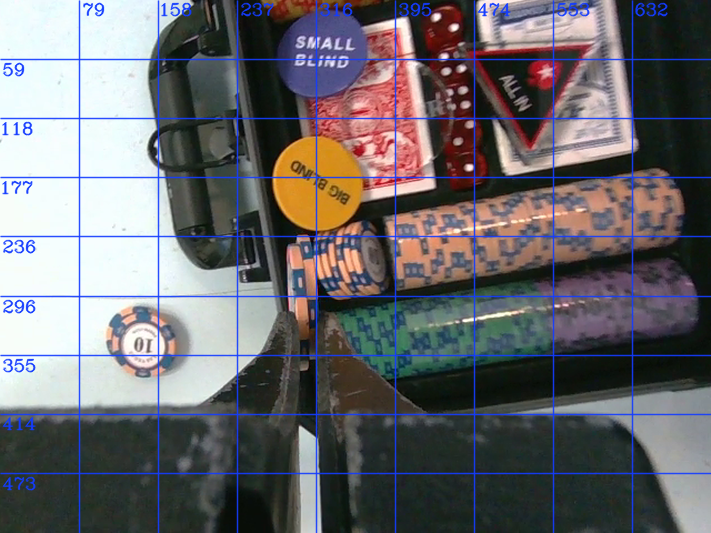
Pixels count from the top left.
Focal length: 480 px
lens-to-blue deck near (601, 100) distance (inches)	9.4
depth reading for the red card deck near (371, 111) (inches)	9.7
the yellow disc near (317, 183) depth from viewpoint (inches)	9.5
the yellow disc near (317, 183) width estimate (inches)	1.9
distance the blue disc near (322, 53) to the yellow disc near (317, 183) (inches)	2.6
